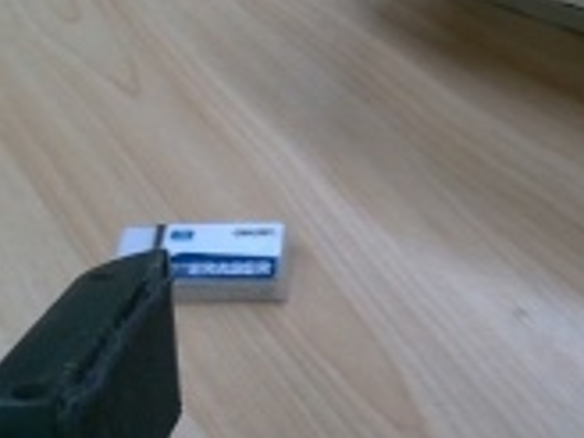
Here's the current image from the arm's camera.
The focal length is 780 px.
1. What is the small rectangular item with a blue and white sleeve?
An eraser
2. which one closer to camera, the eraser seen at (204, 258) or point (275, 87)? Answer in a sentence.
The closer one is the eraser seen at (204, 258).
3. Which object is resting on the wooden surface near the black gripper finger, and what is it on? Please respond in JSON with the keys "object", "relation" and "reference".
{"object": "eraser", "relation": "on", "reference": "wooden surface"}
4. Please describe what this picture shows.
The picture shows a small blue and white item lying on a light wood-grain surface, with a black gripper finger at the lower left and part of a grayish object at the upper right corner.
